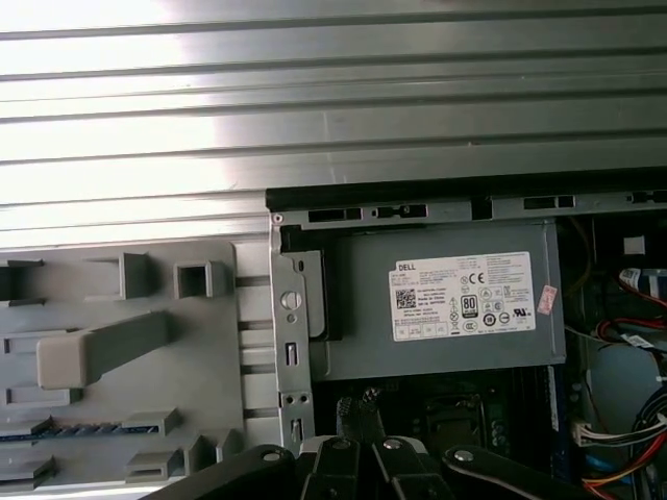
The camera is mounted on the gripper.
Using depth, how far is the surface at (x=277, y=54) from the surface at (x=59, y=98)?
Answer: 8.1 inches.
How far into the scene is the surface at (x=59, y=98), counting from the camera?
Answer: 14.9 inches.
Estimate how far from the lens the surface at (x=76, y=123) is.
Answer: 14.9 inches.
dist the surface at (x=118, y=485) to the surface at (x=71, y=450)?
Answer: 2.0 inches.
